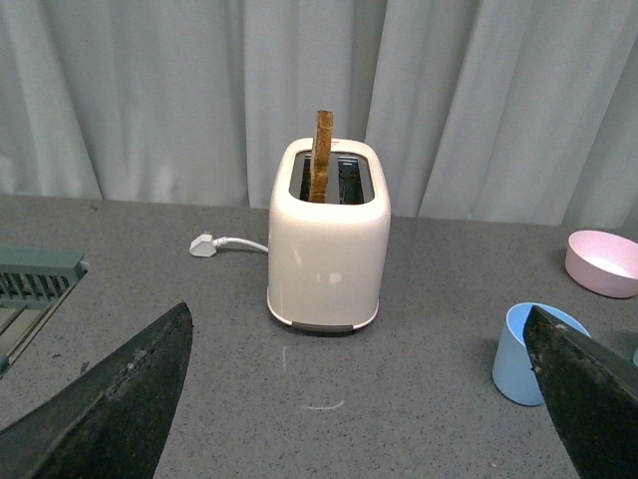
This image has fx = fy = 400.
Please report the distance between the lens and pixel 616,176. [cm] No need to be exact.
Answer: 67
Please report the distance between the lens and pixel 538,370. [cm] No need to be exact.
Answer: 9
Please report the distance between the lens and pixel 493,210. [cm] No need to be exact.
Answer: 71
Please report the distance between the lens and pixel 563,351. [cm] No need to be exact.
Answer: 8
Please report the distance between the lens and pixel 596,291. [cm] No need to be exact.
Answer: 56
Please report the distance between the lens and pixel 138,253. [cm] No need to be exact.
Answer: 59
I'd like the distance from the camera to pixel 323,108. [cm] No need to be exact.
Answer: 61
